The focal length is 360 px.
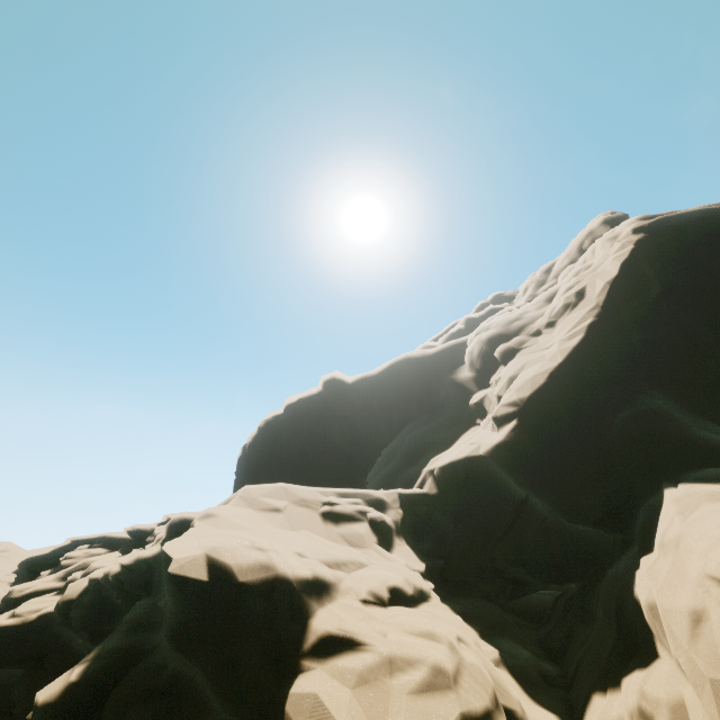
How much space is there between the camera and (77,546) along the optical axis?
1745 cm

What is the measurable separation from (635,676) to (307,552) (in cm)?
633

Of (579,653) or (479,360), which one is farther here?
(479,360)

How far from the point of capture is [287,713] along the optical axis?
4.79m

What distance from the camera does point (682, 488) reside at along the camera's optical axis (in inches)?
323

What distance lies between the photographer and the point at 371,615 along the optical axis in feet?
22.9

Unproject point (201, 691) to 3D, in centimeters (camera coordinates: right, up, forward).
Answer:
(-265, -556, 604)

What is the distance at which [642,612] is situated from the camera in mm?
7062

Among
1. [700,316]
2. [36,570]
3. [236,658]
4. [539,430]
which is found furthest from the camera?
[36,570]

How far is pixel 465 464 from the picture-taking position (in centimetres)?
1476

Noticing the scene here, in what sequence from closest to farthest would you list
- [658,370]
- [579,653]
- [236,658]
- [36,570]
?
[236,658] → [579,653] → [658,370] → [36,570]

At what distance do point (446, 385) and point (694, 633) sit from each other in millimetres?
21013

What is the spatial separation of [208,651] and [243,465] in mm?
31676

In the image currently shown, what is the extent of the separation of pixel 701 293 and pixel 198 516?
20794mm

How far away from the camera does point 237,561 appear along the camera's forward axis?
18.1ft

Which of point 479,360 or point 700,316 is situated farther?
point 479,360

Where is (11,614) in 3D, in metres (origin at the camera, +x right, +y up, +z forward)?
(-11.48, -8.40, 11.87)

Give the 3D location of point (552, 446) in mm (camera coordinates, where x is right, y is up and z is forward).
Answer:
(6490, -2895, 12109)

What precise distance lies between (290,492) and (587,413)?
417 inches

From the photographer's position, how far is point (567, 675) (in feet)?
28.6

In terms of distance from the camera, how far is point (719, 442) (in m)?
10.1

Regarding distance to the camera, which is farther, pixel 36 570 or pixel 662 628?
pixel 36 570

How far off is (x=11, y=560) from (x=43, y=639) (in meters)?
76.2
